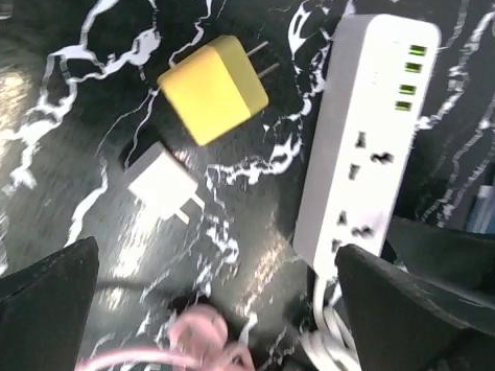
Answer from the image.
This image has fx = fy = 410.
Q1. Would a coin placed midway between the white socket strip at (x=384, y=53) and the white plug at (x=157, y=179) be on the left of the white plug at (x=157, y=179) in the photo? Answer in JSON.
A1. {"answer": "no"}

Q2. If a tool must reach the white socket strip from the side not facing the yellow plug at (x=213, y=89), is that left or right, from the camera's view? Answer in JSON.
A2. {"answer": "right"}

